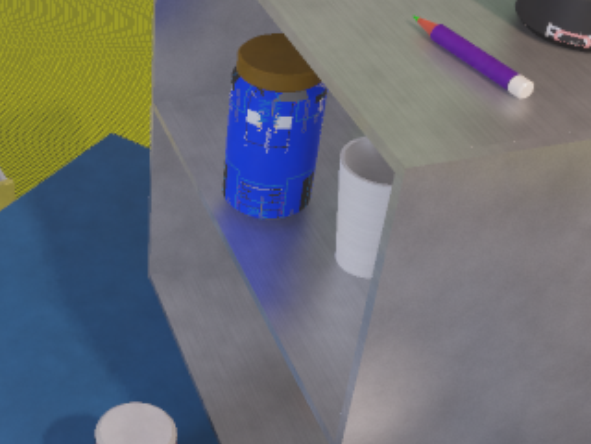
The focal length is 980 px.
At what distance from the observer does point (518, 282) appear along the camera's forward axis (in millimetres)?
595

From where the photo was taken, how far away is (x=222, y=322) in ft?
3.42

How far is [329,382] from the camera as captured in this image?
688 mm

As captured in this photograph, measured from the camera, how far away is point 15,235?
1.13m

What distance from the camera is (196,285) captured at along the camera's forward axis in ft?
3.56

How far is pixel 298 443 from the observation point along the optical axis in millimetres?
924
